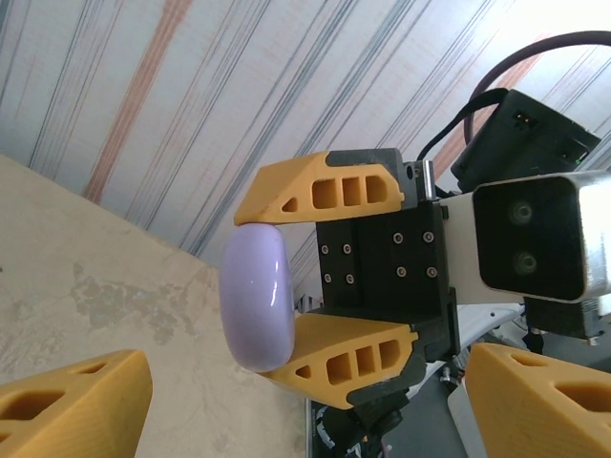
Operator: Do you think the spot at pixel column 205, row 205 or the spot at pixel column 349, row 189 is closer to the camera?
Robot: the spot at pixel column 349, row 189
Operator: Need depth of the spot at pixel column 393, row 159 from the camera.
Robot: 0.152m
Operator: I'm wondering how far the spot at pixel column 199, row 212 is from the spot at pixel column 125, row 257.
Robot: 0.180m
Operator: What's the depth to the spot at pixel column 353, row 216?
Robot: 0.142m
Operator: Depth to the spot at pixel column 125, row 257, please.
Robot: 0.593m
